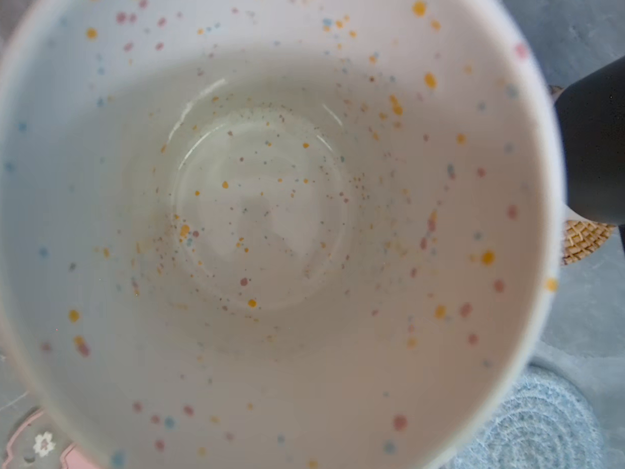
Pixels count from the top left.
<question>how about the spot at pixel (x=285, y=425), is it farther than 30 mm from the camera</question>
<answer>yes</answer>
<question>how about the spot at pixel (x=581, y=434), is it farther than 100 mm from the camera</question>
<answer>yes</answer>
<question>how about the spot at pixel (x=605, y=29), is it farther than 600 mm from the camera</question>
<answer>no</answer>
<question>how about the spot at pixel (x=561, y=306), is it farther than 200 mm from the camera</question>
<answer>yes</answer>
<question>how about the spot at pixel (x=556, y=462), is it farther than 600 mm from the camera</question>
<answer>no</answer>
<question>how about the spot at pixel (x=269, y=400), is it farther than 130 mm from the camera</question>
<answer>no</answer>
